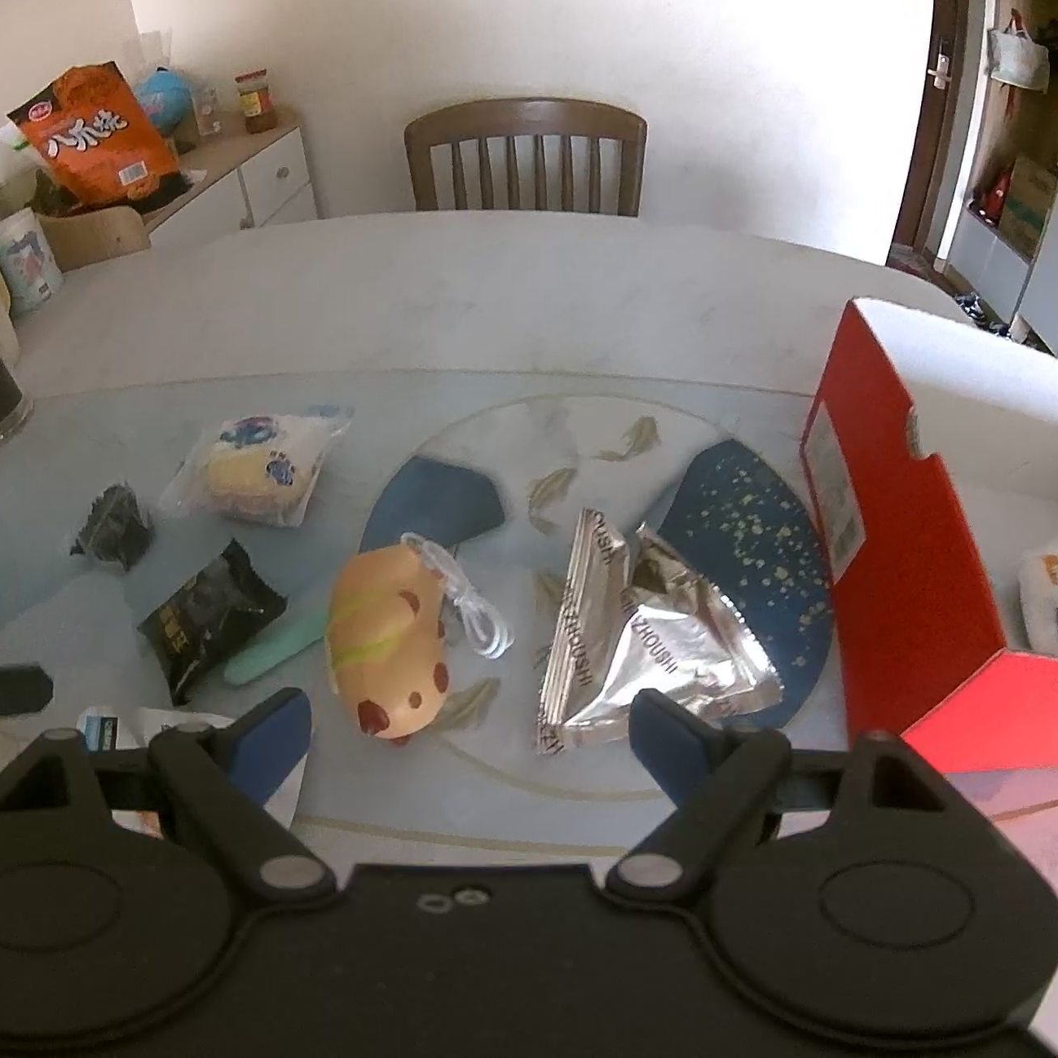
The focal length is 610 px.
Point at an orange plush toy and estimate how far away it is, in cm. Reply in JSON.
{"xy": [385, 640], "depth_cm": 22.7}
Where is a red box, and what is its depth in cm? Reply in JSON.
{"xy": [950, 448], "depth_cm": 29.9}
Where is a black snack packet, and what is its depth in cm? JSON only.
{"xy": [226, 603], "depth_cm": 25.9}
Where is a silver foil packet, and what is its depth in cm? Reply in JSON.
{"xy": [647, 625], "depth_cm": 22.5}
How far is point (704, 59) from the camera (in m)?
0.811
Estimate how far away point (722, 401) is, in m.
0.369
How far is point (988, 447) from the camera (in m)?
0.288
